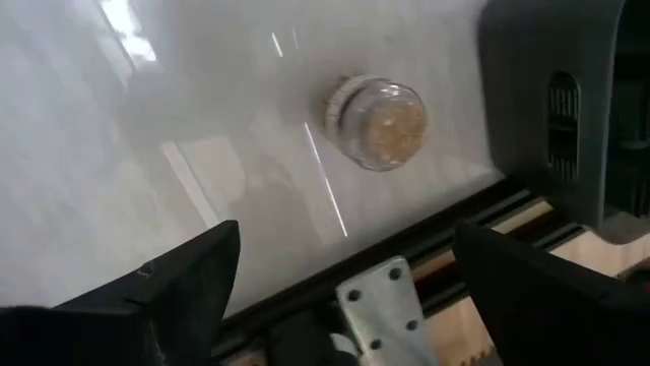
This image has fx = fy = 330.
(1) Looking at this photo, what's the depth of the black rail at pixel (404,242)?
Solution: 231 mm.
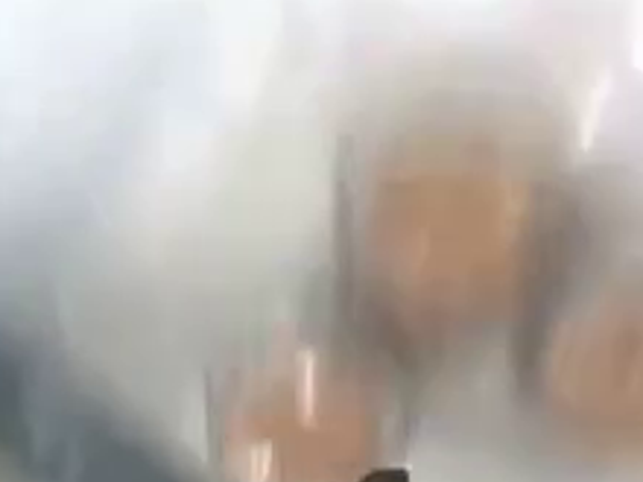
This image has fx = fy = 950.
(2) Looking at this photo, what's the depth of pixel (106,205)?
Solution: 237 mm.
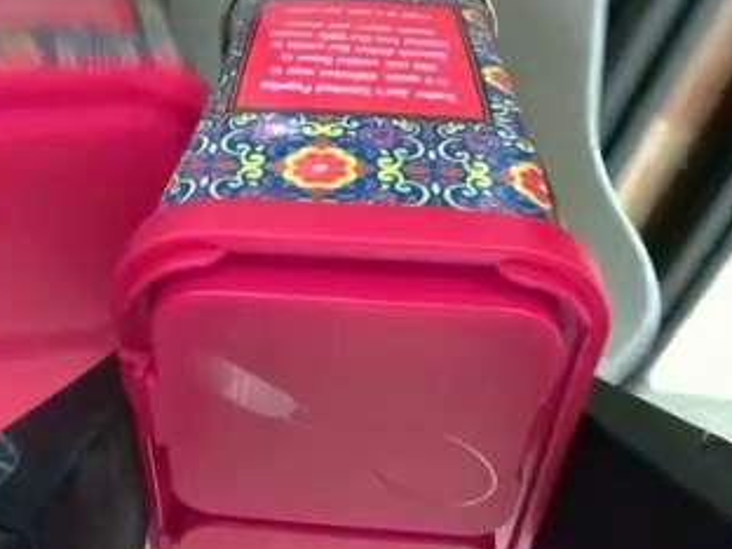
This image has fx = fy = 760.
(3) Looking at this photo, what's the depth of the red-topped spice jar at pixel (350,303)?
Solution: 72 mm.
